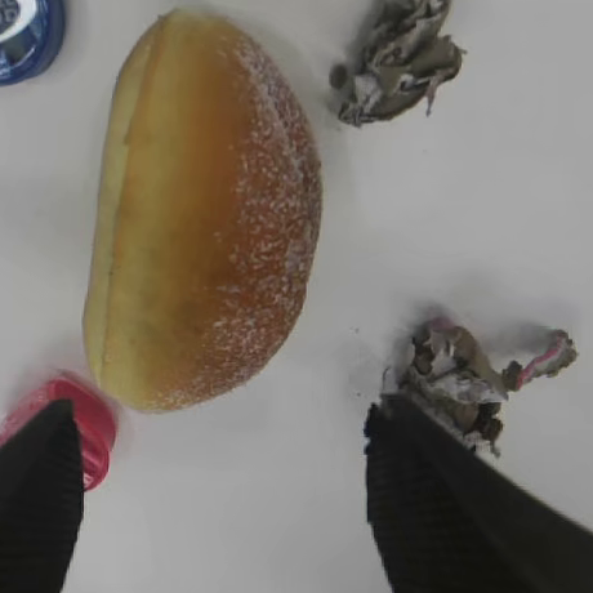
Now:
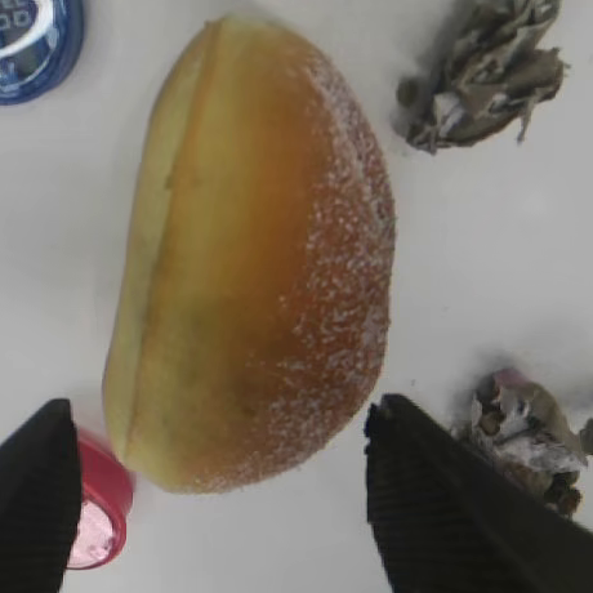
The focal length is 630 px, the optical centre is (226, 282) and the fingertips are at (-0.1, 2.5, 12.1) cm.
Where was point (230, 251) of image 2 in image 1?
[175, 194]
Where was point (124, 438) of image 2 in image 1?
[100, 363]
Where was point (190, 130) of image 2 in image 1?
[142, 98]
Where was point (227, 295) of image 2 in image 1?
[174, 231]
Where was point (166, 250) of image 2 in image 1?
[126, 196]
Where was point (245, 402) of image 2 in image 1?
[194, 322]
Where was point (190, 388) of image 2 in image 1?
[149, 311]
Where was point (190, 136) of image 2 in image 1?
[142, 102]
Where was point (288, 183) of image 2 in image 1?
[219, 139]
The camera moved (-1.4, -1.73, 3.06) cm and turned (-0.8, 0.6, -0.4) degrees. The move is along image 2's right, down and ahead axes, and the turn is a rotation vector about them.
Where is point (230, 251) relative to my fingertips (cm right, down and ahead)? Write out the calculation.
Same point in image 1: (175, 194)
Lens distortion: small
With the camera's turn undone = (175, 194) rotated by (0.8, -0.6, 0.4) degrees = (169, 185)
Shift in y = 185 − 251 = -66 px
Pixels from centre = 185 − 282 = -97 px
Depth = (focal length × move down − pixels from centre × move ahead) ÷ shift = (630 × (-1.73) − (-97) × 3.06) ÷ (-66) = (-1089.9 − (-296.82)) ÷ (-66) = -793.08 ÷ (-66) = 12.0 cm
Right of the camera = (x − centre x) × depth ÷ focal length = (230 − 226) × 12.0 ÷ 630 = 0.1 cm
Down from the camera = (y − centre y) × depth ÷ focal length = (251 − 282) × 12.0 ÷ 630 = -0.6 cm
Offset = (right, down, depth) − fingertips = (0.1, -0.6, 12.0) − (-0.1, 2.5, 12.1) = (0.2, -3.1, -0.1) cm
Would closing now pinch that exact spot? no
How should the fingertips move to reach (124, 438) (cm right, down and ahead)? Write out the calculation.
Same point in image 1: (100, 363)
Lens distortion: small
With the camera's turn undone = (100, 363) rotated by (0.8, -0.6, 0.4) degrees = (93, 353)
Shift in y = 353 − 438 = -85 px
Pixels from centre = 353 − 282 = 71 px
Depth = (focal length × move down − pixels from centre × move ahead) ÷ shift = (630 × (-1.73) − 71 × 3.06) ÷ (-85) = (-1089.9 − 217.26) ÷ (-85) = -1307.16 ÷ (-85) = 15.4 cm
Right of the camera = (x − centre x) × depth ÷ focal length = (124 − 226) × 15.4 ÷ 630 = -2.5 cm
Down from the camera = (y − centre y) × depth ÷ focal length = (438 − 282) × 15.4 ÷ 630 = 3.8 cm
Offset = (right, down, depth) − fingertips = (-2.5, 3.8, 15.4) − (-0.1, 2.5, 12.1) = (-2.4, 1.3, 3.3) cm
Would closing now pinch that exact spot? no
